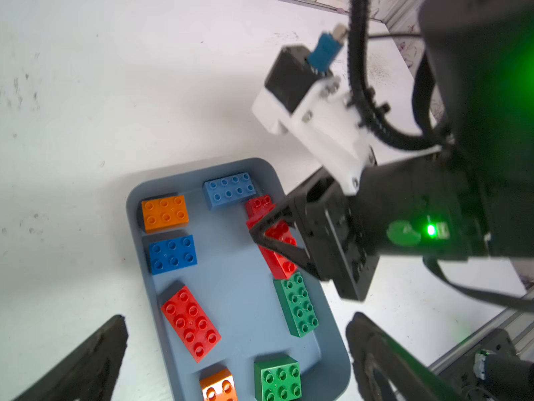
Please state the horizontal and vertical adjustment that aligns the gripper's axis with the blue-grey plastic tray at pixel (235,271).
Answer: left by 5 millimetres / down by 118 millimetres
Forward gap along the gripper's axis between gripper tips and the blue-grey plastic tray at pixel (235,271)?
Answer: approximately 153 millimetres
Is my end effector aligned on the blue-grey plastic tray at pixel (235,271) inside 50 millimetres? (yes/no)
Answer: no
